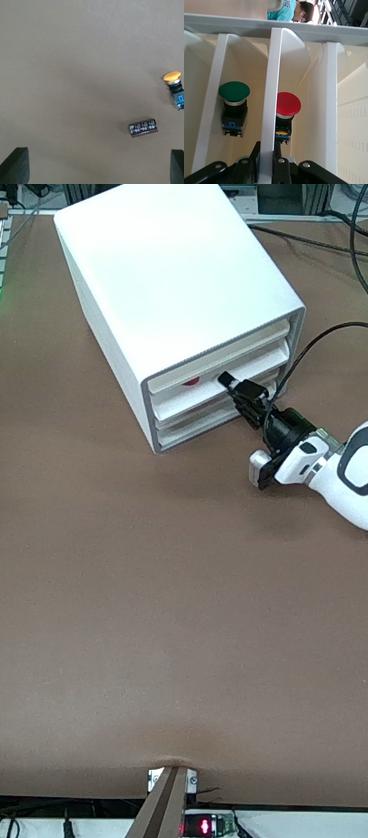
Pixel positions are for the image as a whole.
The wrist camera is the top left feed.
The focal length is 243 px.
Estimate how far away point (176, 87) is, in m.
0.523
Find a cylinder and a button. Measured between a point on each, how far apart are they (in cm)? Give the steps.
Cylinder: at (144, 127), depth ≈ 54.3 cm
Button: at (174, 84), depth ≈ 52.2 cm
Gap in the image plane ≈ 11.6 cm
Depth gap = 54.3 - 52.2 = 2.1 cm
Total distance = √(gap in the image plane² + depth gap²) = √(11.6² + 2.1²) = 11.8 cm
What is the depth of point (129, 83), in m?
0.558
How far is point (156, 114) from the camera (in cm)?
56.4
